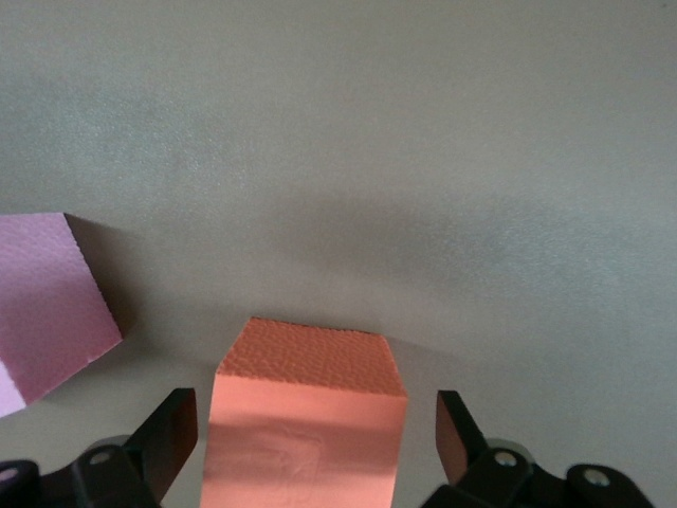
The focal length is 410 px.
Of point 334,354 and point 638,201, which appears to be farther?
point 638,201

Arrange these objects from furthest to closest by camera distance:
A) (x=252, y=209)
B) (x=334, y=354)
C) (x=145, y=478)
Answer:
(x=252, y=209)
(x=334, y=354)
(x=145, y=478)

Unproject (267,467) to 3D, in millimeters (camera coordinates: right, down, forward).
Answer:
(-23, 64, 125)

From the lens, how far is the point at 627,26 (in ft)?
0.549

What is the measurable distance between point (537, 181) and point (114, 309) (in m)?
0.191

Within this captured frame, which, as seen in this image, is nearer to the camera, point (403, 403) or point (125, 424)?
point (403, 403)

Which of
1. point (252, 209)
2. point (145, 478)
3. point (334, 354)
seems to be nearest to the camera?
point (145, 478)

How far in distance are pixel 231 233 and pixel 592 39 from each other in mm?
170

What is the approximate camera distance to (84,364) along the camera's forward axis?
0.493 ft

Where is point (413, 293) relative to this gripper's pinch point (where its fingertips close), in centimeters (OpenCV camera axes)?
(4.2, -4.7, 1.6)

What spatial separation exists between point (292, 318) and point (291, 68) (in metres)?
0.104

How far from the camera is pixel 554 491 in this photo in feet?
0.328

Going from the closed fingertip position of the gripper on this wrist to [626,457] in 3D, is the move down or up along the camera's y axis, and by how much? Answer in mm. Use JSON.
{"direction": "down", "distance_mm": 34}

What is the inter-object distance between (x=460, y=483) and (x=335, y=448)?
0.045 meters

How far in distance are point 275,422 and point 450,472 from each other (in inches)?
2.32

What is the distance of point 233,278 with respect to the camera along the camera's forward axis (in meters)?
0.176

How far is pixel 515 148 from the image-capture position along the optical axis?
0.567 feet

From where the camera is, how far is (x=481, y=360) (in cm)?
18.7

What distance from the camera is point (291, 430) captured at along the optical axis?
0.123 meters

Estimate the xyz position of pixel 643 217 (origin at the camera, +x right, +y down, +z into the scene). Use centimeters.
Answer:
(13.3, -1.8, 17.9)

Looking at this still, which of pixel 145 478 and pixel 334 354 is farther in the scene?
pixel 334 354

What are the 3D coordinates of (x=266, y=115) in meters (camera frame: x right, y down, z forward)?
(-0.031, -0.058, 0.167)

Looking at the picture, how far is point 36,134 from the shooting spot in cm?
16.5

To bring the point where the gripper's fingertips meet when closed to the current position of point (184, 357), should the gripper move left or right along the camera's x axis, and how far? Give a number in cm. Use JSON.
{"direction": "left", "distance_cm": 5.9}

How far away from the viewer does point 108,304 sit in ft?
0.579

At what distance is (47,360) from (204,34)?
0.133 m

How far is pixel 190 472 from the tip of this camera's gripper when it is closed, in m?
0.075
